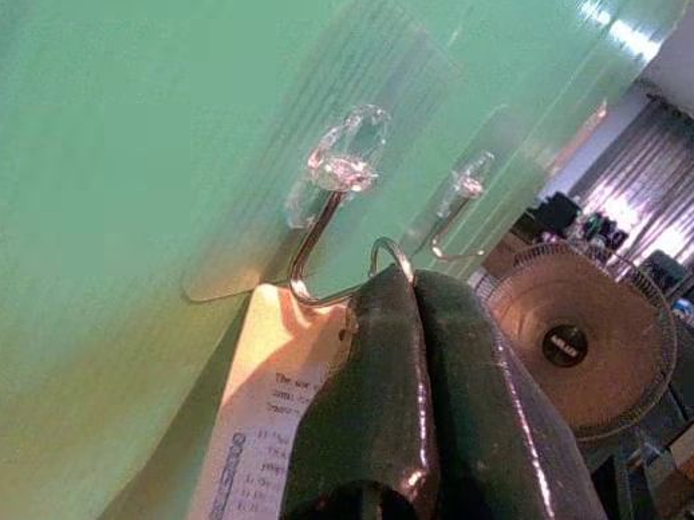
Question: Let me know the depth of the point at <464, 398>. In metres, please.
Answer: 0.065

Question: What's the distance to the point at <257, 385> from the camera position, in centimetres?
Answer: 9.9

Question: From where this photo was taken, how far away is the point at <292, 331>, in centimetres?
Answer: 10.7

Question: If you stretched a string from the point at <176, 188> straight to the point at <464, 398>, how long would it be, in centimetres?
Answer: 4.9

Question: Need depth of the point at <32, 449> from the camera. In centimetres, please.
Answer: 9.3

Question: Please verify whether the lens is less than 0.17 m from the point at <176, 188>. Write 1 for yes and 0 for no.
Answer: 1

